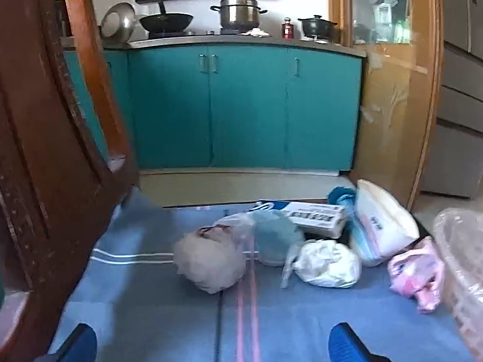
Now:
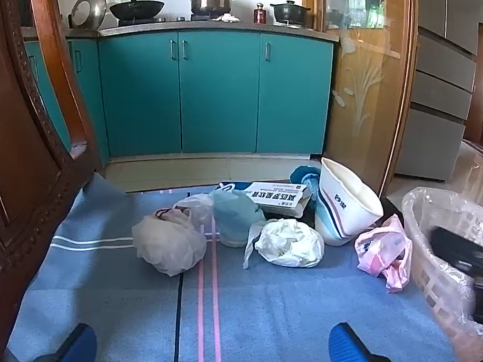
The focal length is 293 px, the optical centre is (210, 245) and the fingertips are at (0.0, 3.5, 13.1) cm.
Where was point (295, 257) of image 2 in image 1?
[332, 277]
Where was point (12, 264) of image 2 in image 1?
[52, 276]
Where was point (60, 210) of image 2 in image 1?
[99, 223]
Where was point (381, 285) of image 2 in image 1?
[413, 306]
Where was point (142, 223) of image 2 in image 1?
[184, 240]
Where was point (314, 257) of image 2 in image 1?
[351, 278]
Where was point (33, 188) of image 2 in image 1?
[74, 200]
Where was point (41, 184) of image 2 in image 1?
[81, 196]
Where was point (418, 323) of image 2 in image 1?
[445, 342]
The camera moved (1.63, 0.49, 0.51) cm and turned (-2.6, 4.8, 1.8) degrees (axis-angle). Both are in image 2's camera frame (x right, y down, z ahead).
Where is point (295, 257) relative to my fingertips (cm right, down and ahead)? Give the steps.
In image 1: (332, 277)
Lens distortion: small
With the camera's turn undone = (332, 277) rotated by (2.6, -4.8, -1.8) degrees = (304, 259)
Parallax in x = 304 - 295 = 9 px, too small to triangulate
Depth by eye ≈ 29.7 cm
Right of the camera ≈ 8.8 cm
Down from the camera ≈ 1.2 cm
Offset = (right, down, depth) - fingertips = (8.8, 1.2, 29.7) - (0.0, 3.5, 13.1) = (8.8, -2.3, 16.6) cm
Would closing now pinch that exact spot? no
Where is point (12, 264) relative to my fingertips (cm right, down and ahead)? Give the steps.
In image 1: (52, 276)
Lens distortion: too large to triangulate
Depth by eye ≈ 19.7 cm
Right of the camera ≈ -16.1 cm
Down from the camera ≈ 1.5 cm
Offset = (right, down, depth) - fingertips = (-16.1, 1.5, 19.7) - (0.0, 3.5, 13.1) = (-16.1, -2.0, 6.6) cm
Would closing now pinch that exact spot? no
